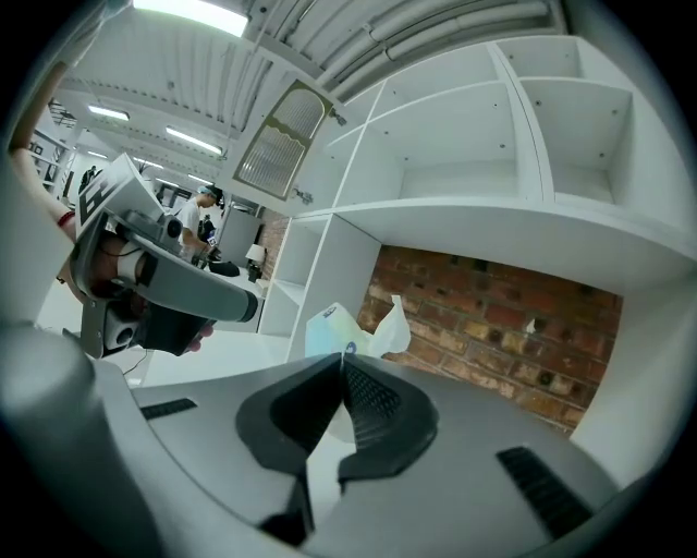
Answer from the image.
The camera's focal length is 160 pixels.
<question>How do the spot at (x=425, y=196) and the spot at (x=485, y=375) compare, which is closer to the camera? Use a full sentence.</question>
<answer>Comparing the spot at (x=425, y=196) and the spot at (x=485, y=375), the smaller distance from the camera belongs to the spot at (x=485, y=375).</answer>
<question>How far does the camera sit from the spot at (x=471, y=279) in centimetres? Use a full sentence.</question>
<answer>The z-distance from the camera to the spot at (x=471, y=279) is 40.4 cm.</answer>
<question>the spot at (x=451, y=326) vs the spot at (x=277, y=329), which is further away
Use a full sentence.</question>
<answer>Of the spot at (x=451, y=326) and the spot at (x=277, y=329), the more remote from the camera is the spot at (x=277, y=329).</answer>
<question>Give me the depth of the spot at (x=403, y=264). Use centimetres. Use a full sentence.</question>
<answer>The camera sees the spot at (x=403, y=264) at a depth of 57.6 cm.</answer>
<question>how far is the spot at (x=471, y=279) from the spot at (x=425, y=196) in real life
Use centimetres. Use a full sentence.</question>
<answer>Between the spot at (x=425, y=196) and the spot at (x=471, y=279), the distance is 30.4 cm.</answer>
<question>What's the distance from my viewpoint to the spot at (x=371, y=207) in centimetres? Use a full sentence.</question>
<answer>The estimated depth of the spot at (x=371, y=207) from the camera is 31.4 cm.</answer>
